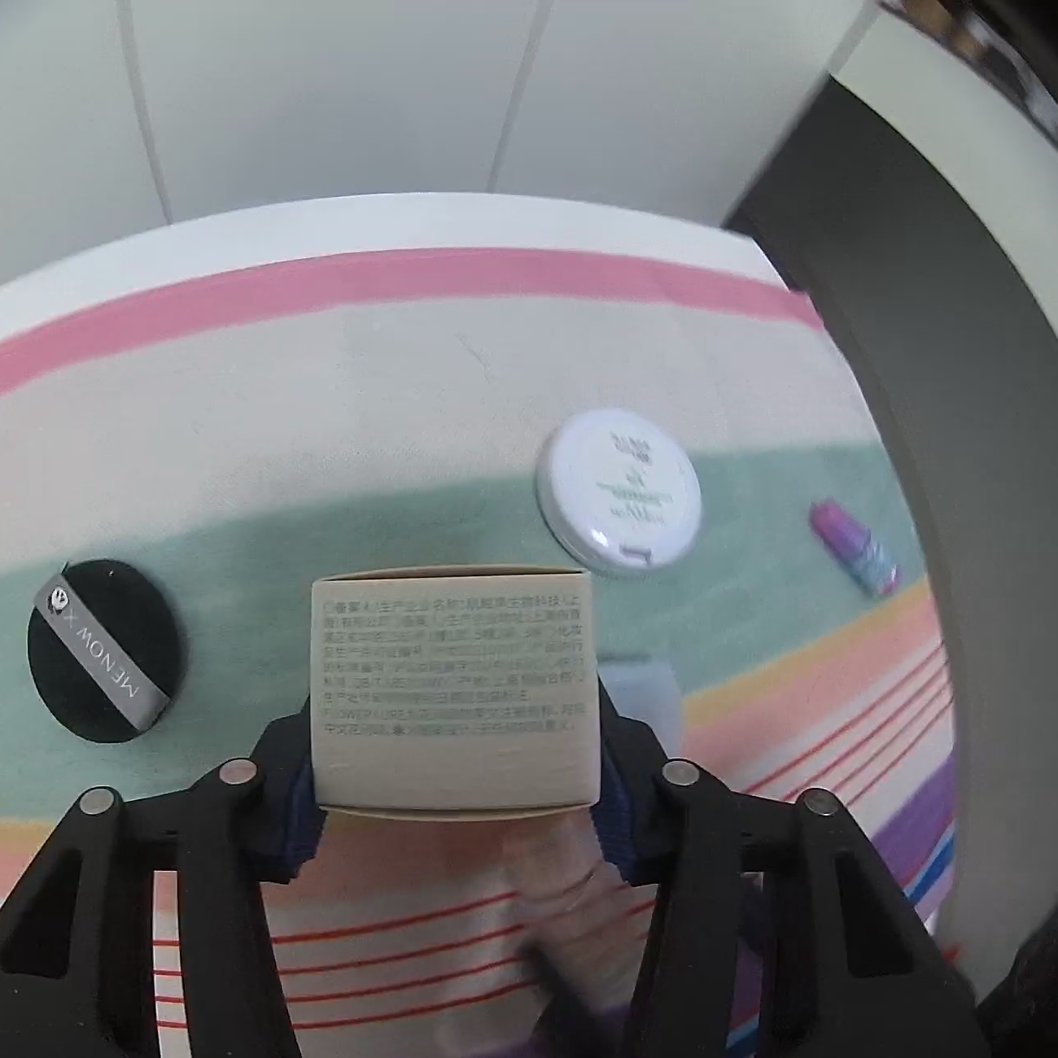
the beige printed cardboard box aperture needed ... 0.051 metres
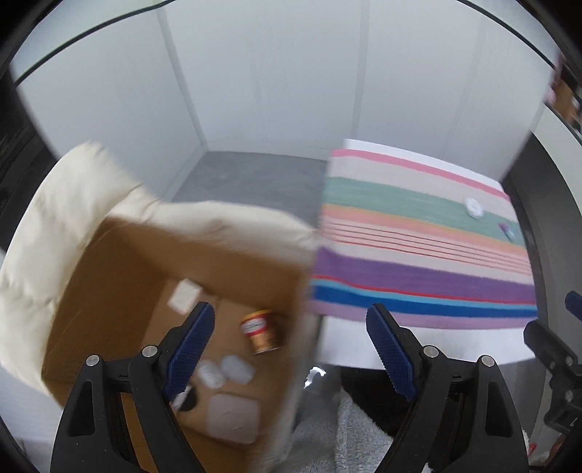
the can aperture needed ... 0.049 metres
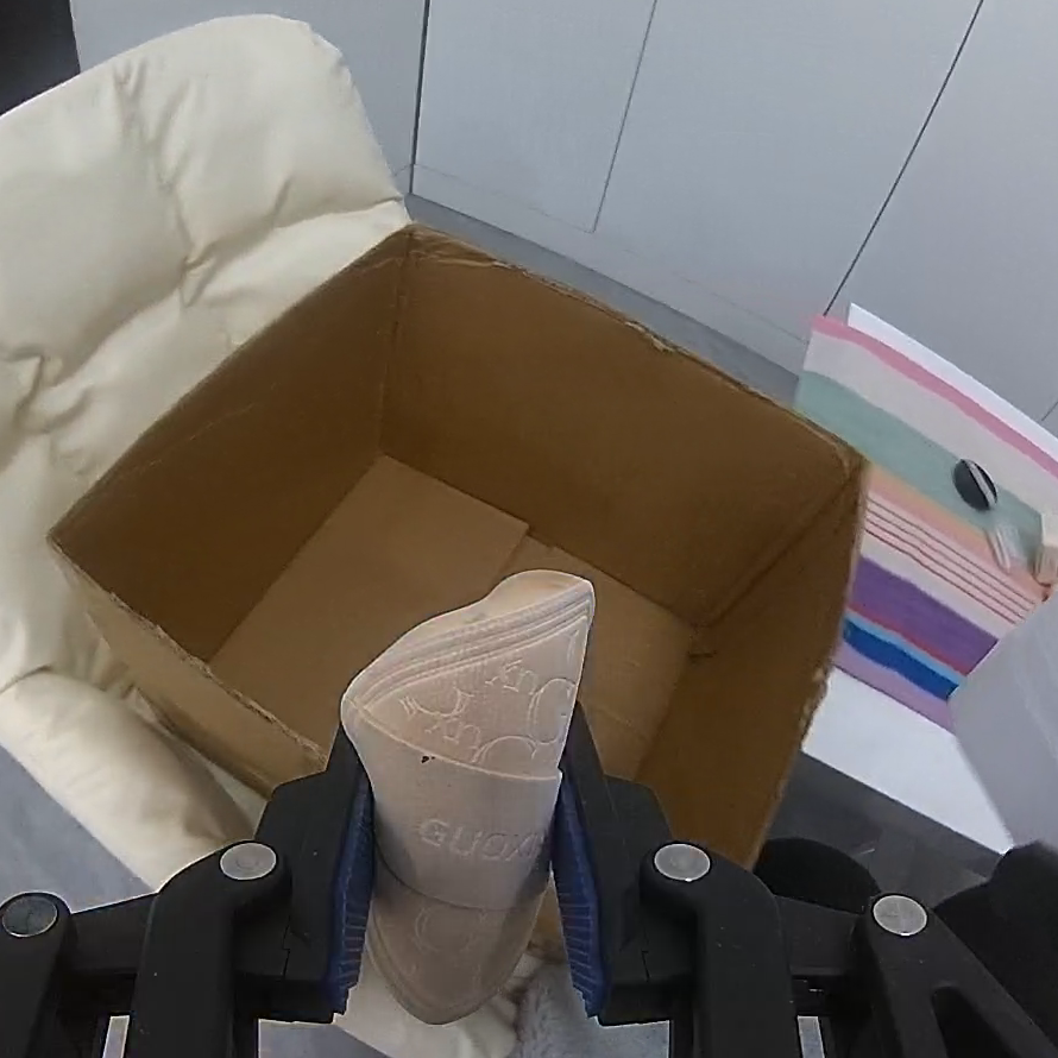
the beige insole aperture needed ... 0.024 metres
